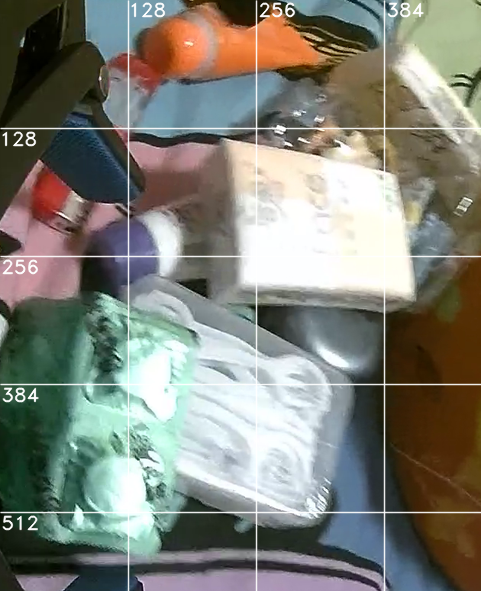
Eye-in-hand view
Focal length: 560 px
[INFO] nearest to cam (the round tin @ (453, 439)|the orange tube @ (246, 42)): The round tin
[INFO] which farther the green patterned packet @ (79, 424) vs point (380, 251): Point (380, 251)
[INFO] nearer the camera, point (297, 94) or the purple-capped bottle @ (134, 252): The purple-capped bottle @ (134, 252)
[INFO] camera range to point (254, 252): 187 mm
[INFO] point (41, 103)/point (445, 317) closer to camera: Point (41, 103)
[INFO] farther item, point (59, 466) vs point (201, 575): Point (201, 575)
